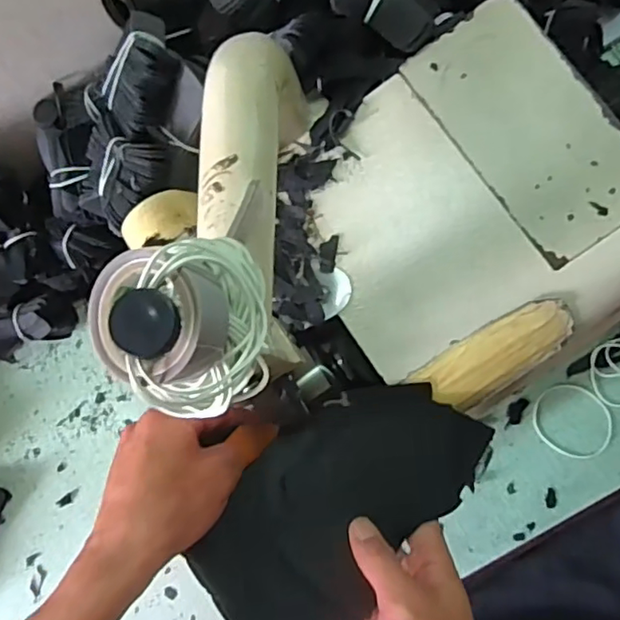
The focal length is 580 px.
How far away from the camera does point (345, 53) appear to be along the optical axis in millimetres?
425

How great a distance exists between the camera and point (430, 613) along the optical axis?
0.962 ft

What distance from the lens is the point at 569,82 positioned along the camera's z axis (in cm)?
39.1

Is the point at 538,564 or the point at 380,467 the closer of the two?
the point at 380,467

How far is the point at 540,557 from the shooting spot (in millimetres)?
513

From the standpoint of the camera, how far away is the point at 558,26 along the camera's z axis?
0.436 metres

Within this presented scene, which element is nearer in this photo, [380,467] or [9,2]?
[380,467]

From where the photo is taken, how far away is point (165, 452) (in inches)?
12.54

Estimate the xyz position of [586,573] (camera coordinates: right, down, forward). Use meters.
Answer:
(0.244, 0.232, 0.490)

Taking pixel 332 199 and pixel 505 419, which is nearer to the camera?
pixel 332 199

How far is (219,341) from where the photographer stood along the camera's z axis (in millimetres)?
207

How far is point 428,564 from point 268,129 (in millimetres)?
260

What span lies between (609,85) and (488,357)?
0.880ft

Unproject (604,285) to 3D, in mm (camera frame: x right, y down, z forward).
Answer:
(190, -15, 375)

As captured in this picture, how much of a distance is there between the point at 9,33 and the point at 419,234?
34.5cm

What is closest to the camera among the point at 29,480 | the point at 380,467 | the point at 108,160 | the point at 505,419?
the point at 380,467

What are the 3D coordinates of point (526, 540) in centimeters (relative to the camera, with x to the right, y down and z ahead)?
(18.6, 19.8, 48.1)

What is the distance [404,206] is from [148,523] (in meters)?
0.259

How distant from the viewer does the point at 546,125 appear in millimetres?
392

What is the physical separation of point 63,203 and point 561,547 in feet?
1.746

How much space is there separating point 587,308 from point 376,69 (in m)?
0.221

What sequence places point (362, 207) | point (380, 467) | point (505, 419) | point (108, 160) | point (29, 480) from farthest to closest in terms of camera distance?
point (29, 480) > point (505, 419) > point (108, 160) > point (362, 207) > point (380, 467)

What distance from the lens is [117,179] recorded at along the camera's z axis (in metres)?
0.446
